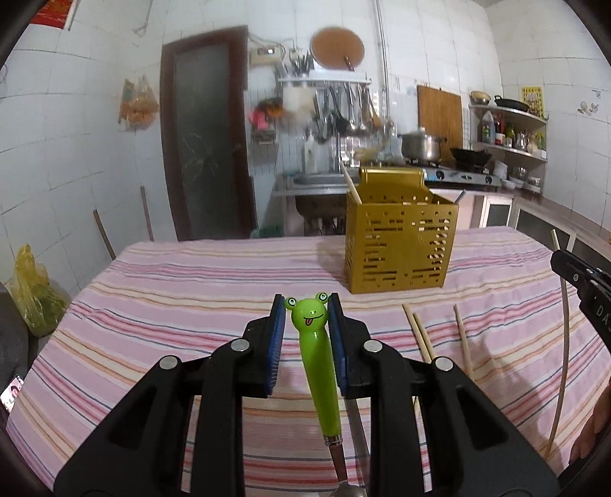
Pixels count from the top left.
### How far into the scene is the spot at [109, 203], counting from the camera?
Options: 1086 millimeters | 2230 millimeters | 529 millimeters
1086 millimeters

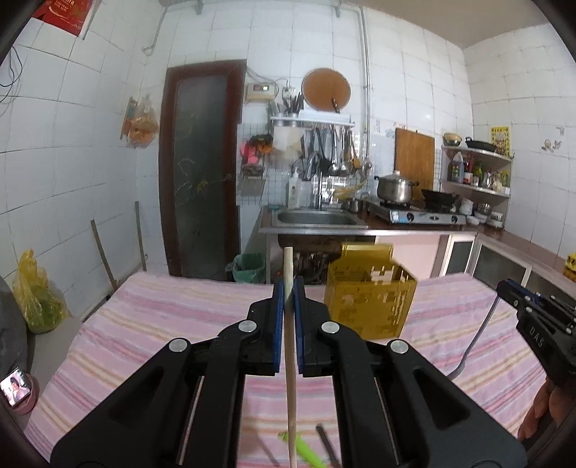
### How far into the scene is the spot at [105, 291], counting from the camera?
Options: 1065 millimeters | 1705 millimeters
1065 millimeters

